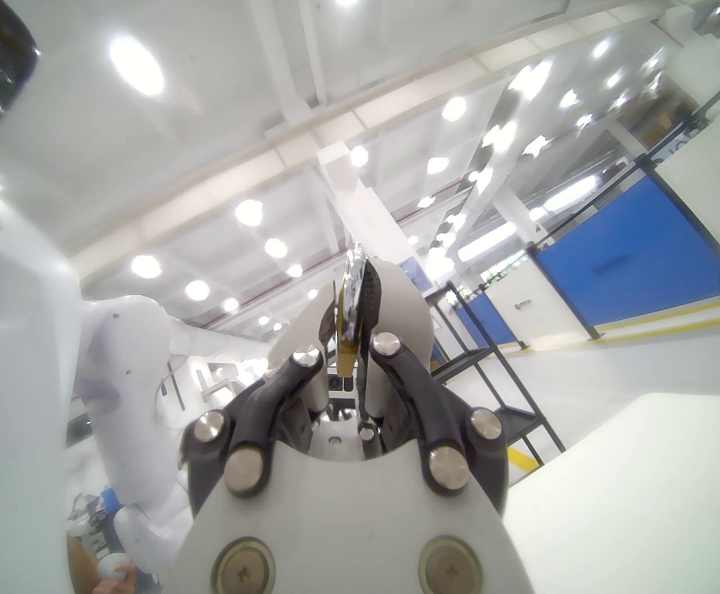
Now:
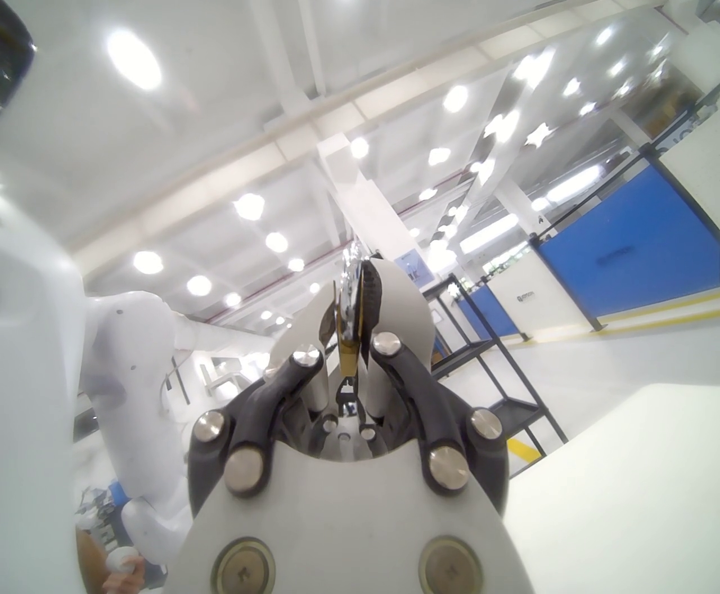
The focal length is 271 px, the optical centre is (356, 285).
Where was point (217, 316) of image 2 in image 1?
[215, 322]
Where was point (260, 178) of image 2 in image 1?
[260, 184]
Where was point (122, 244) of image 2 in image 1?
[120, 248]
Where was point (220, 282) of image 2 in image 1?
[218, 287]
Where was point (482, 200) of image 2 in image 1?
[480, 209]
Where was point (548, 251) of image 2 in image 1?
[545, 260]
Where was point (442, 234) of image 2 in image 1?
[440, 242]
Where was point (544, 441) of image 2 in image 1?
[542, 450]
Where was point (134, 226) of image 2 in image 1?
[133, 231]
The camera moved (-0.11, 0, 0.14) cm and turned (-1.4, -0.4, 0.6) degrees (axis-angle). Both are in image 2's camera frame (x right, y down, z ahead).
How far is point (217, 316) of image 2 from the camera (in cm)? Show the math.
In image 1: (215, 322)
Lens distortion: small
Without the rotation = (215, 322) rotated by (1.4, 0.4, -0.6) degrees = (218, 317)
Shift in x = 218 - 217 = 1 px, too small to triangulate
Estimated depth ≈ 507.4 cm
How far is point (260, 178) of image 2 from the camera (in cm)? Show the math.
In image 1: (260, 184)
Lens distortion: small
Without the rotation = (260, 184) rotated by (1.4, 0.4, -0.6) degrees = (260, 178)
Shift in x = 260 - 260 = 0 px, too small to triangulate
Estimated depth ≈ 265.4 cm
